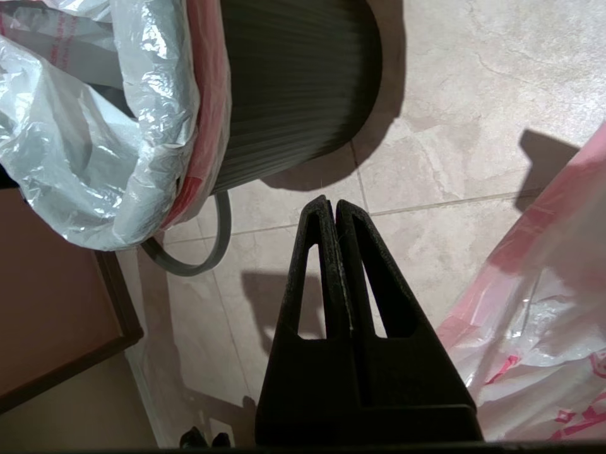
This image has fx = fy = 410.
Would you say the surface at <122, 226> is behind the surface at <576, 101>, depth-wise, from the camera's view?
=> no
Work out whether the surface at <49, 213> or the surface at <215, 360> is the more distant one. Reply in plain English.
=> The surface at <215, 360> is more distant.
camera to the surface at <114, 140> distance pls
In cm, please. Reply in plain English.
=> 31.7 cm, roughly.
